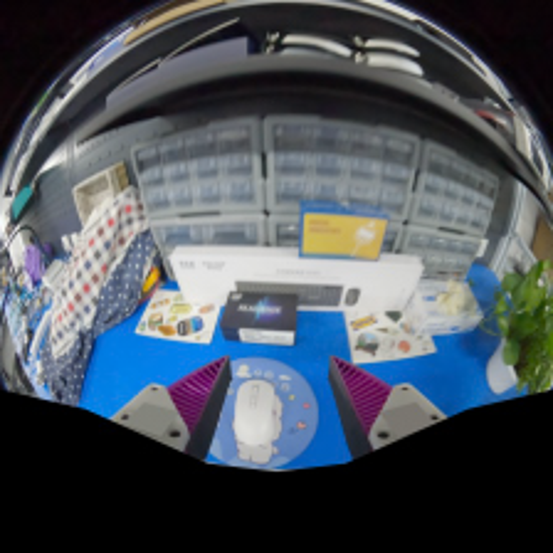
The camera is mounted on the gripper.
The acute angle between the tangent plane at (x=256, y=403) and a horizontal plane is 7 deg.
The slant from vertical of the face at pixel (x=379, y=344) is 90 deg.
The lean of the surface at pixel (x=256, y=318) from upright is 88 deg.
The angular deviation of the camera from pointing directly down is 49 deg.
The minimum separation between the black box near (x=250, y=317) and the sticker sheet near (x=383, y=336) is 109 mm.
